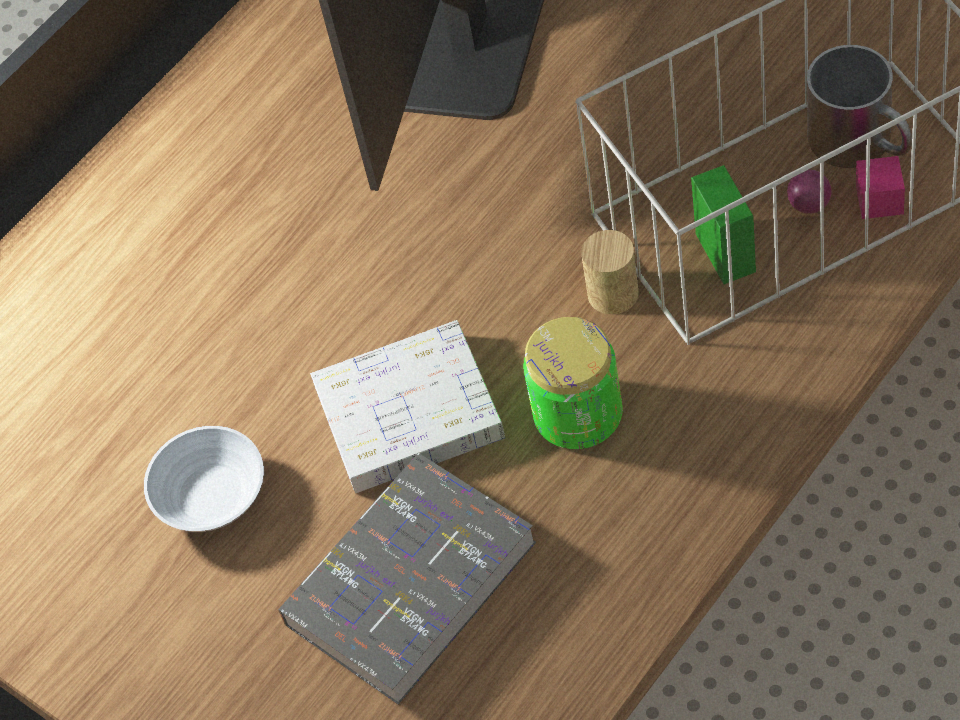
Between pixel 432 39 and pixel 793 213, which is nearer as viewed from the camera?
pixel 793 213

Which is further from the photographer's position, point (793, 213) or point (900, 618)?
point (900, 618)

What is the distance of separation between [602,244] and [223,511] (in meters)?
0.435

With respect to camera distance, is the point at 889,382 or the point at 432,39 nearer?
the point at 432,39

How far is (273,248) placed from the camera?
2271mm

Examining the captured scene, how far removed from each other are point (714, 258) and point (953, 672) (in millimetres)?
980

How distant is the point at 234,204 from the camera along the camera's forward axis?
90.91 inches

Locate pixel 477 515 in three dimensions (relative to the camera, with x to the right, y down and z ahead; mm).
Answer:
(-2, 140, 2032)

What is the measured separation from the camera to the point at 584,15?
239.1cm

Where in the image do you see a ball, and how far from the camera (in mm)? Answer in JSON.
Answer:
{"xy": [808, 191], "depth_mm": 2177}

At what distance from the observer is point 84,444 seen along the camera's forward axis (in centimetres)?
216.8

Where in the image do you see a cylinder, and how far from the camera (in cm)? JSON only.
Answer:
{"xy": [610, 271], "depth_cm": 211.6}

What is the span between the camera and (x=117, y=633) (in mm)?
2048

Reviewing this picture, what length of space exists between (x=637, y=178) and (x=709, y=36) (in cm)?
17.9

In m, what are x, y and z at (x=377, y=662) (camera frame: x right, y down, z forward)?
(-0.089, 0.263, 1.963)

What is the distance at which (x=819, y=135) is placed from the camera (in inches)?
87.21

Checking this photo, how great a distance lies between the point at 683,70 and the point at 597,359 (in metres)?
0.446

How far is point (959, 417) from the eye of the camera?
3128 mm

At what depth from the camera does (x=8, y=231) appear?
93.99 inches
